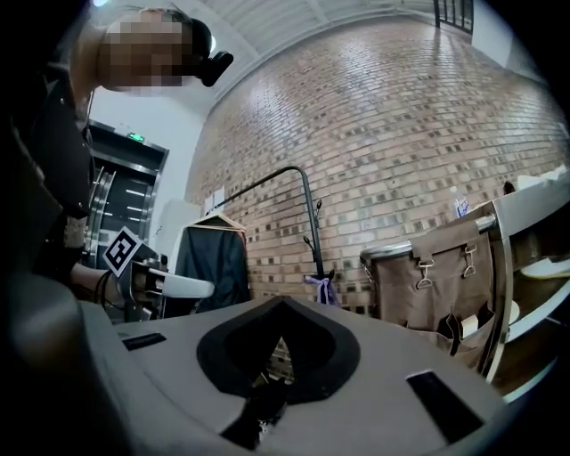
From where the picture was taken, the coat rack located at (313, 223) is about 0.548 m away.
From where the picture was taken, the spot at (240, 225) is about 1.088 m away.
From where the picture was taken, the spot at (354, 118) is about 0.733 m away.
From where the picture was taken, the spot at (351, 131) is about 0.736 m away.
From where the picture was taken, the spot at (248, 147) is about 1.315 m away.
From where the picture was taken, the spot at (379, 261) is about 0.284 m away.
